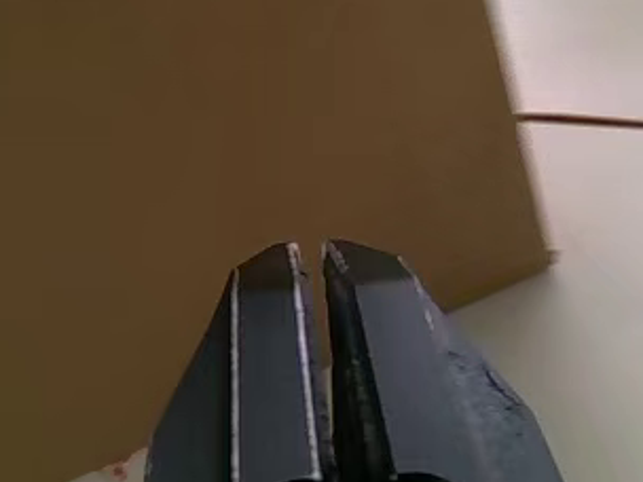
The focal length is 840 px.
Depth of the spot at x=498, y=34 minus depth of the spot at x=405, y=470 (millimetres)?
99 mm
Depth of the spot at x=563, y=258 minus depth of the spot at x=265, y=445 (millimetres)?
143 mm
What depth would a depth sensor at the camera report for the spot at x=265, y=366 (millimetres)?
72 mm
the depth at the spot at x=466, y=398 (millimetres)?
71 mm
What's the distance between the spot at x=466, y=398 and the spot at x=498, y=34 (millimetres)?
108 mm
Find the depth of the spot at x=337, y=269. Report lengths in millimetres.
88 mm
